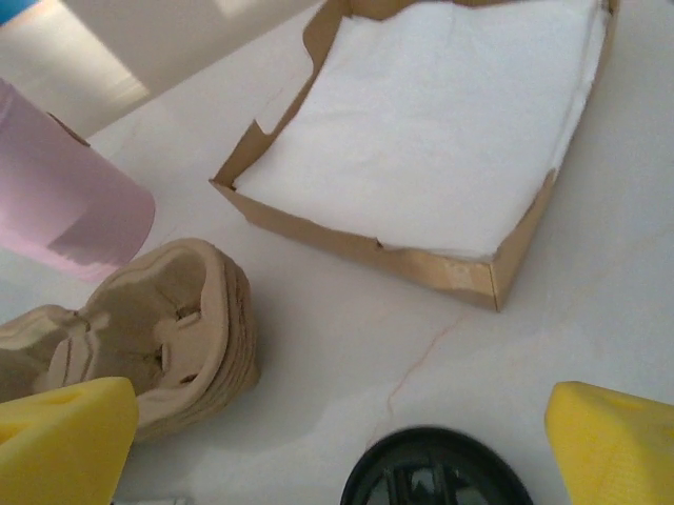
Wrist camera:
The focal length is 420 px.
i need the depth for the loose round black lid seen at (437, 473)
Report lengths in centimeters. 17.5 cm
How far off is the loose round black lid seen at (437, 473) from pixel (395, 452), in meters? 0.021 m
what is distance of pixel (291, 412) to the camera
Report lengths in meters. 0.247 m
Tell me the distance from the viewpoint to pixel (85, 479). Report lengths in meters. 0.077 m
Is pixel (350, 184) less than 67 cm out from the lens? yes
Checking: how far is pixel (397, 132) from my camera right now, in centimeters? 27.9 cm
